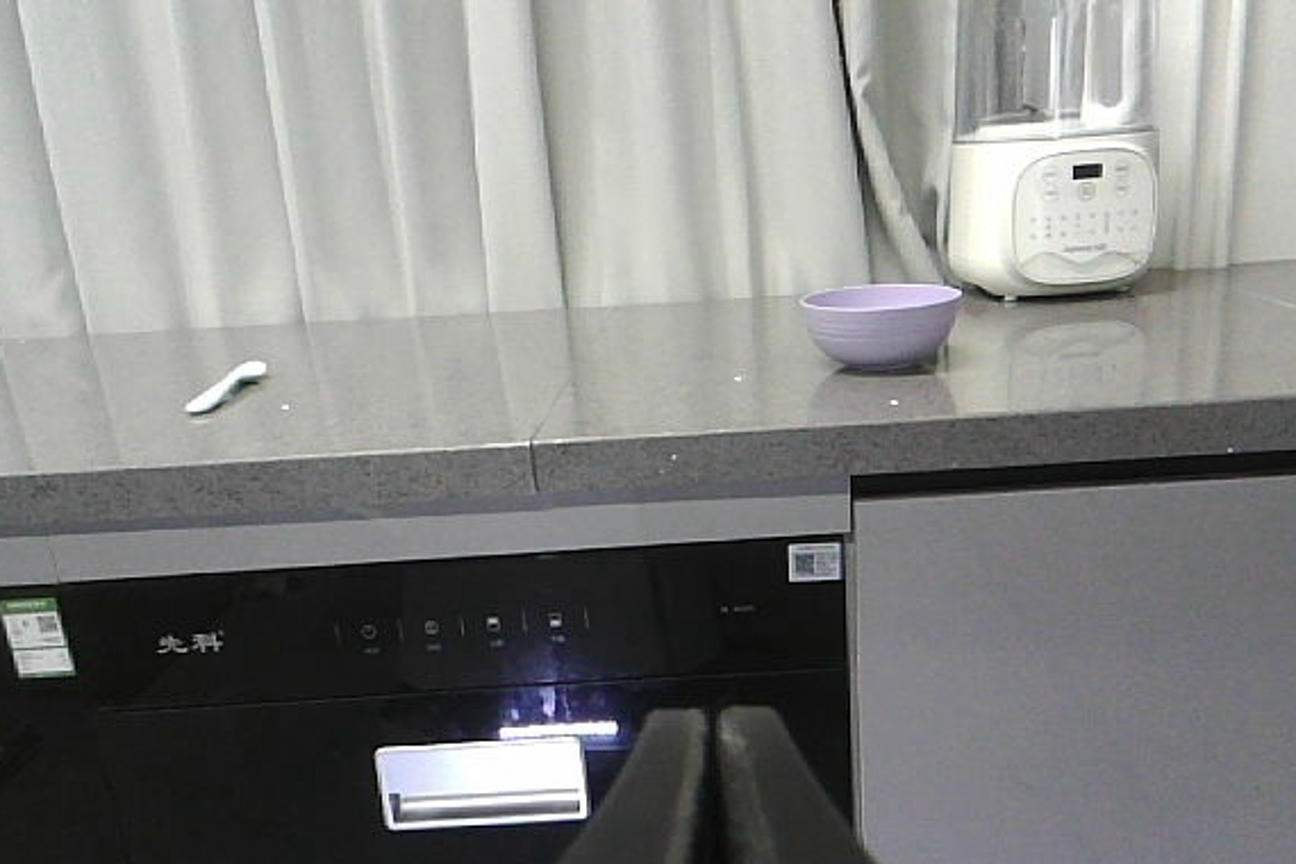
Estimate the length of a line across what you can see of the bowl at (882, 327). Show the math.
True size ≈ 11.6 cm
Edges: (808, 327), (951, 327)
Apparent size = 951 - 808 = 143 px
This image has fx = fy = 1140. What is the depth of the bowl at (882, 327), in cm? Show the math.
Distance from the camera = focal length × true size / apparent size = 1140 × 11.6 / 143 = 92.5 cm
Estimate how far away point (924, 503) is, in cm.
83.0
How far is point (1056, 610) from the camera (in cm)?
86.0
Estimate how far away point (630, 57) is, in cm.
134.0
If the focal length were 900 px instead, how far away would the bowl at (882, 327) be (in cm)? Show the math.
Distance from the camera = focal length × true size / apparent size = 900 × 11.6 / 143 = 73.0 cm
